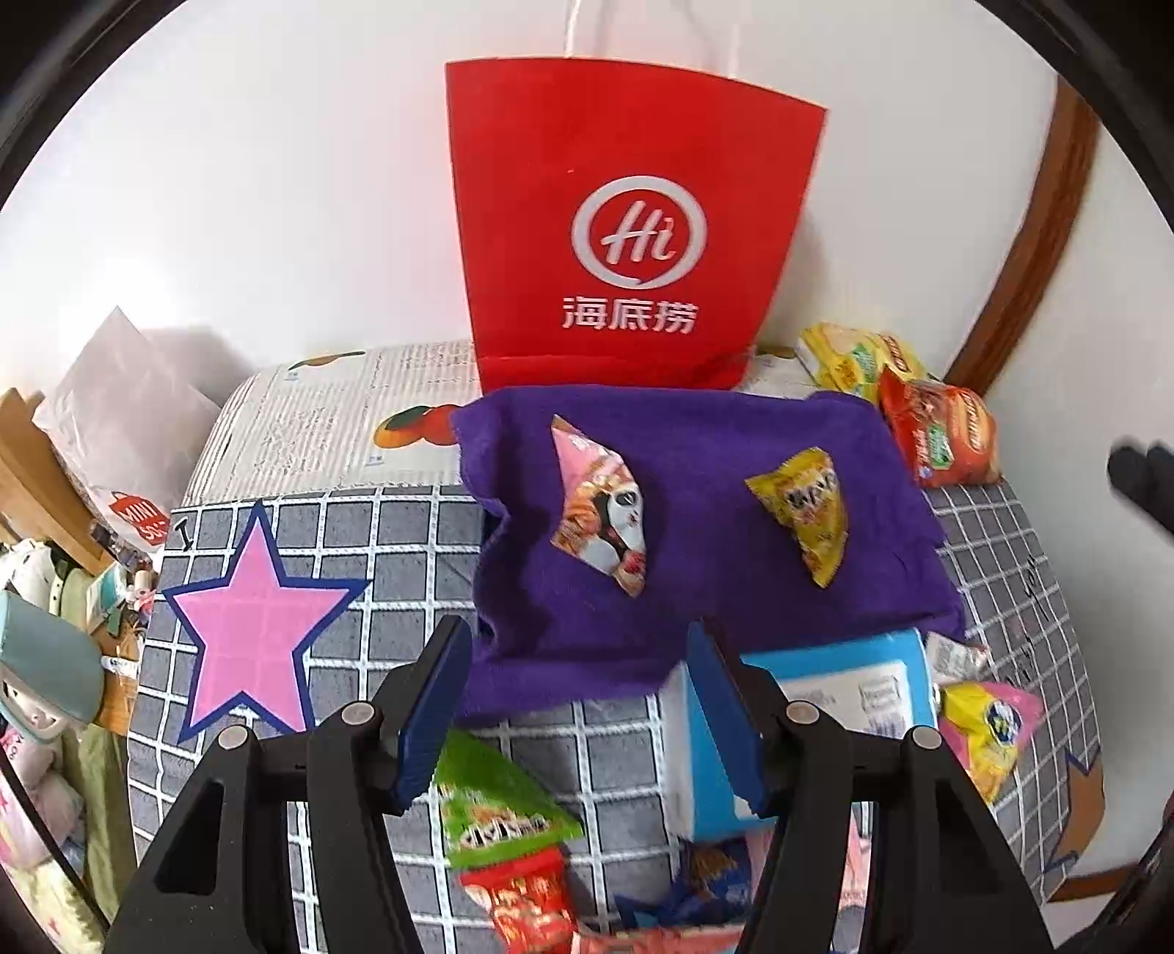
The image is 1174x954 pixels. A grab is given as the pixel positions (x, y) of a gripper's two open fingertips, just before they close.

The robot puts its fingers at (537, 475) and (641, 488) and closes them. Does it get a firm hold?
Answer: Yes

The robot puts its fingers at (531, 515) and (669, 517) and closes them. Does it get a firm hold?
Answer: Yes

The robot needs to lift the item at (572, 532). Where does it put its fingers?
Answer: [[547, 507], [652, 506]]

